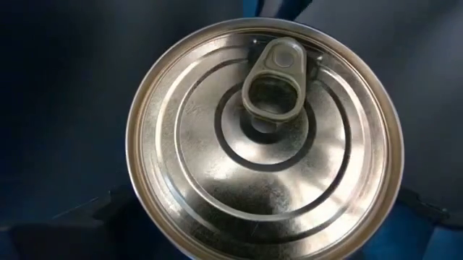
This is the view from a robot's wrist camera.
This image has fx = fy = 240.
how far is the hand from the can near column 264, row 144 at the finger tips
roughly 0.033 metres
